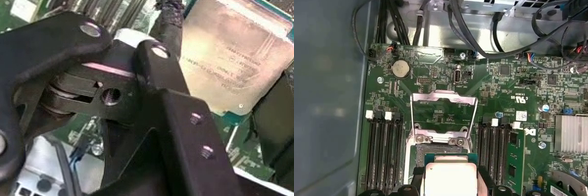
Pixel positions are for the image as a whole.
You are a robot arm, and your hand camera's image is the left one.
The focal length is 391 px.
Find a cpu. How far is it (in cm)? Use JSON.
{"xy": [239, 54], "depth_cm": 14.4}
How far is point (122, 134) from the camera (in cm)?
10.9
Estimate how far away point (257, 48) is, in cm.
14.2
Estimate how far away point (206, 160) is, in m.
0.076
